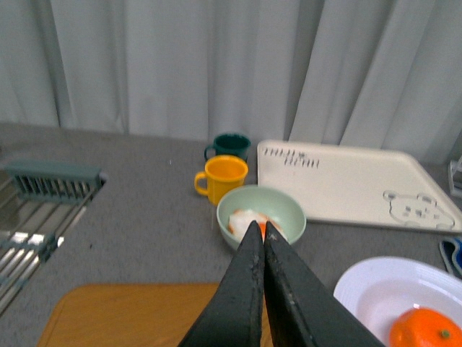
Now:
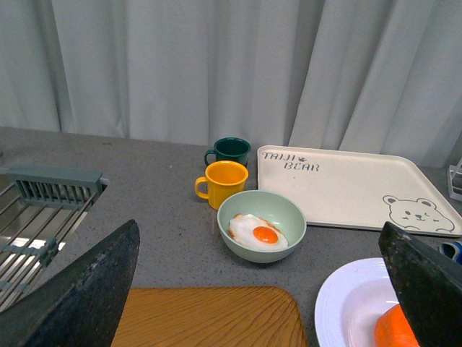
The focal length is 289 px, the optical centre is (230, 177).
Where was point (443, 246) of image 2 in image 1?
[443, 242]
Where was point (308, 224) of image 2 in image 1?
[308, 220]
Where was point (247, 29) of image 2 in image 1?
[247, 23]
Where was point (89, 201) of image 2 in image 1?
[88, 196]
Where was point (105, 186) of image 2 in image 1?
[104, 181]
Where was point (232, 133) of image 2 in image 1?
[231, 128]
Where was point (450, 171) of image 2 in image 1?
[451, 168]
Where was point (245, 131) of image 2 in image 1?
[245, 127]
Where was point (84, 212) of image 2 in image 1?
[83, 208]
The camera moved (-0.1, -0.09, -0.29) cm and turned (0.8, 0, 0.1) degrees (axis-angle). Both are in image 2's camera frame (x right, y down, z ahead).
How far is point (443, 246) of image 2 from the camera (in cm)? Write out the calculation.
Match in image 1: (443, 242)
Lens distortion: small
With the camera's turn undone = (443, 242) rotated by (-0.8, 0, -0.1) degrees = (444, 246)
Disparity in x = 444 - 443 = 1 px, too small to triangulate
Depth by eye ≈ 48.8 cm
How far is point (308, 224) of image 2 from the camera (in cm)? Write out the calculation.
Match in image 1: (308, 220)
Lens distortion: small
With the camera's turn undone = (308, 220) rotated by (-0.8, 0, -0.1) degrees = (308, 224)
Disparity in x = 308 - 308 = 0 px, too small to triangulate
Depth by eye ≈ 51.3 cm
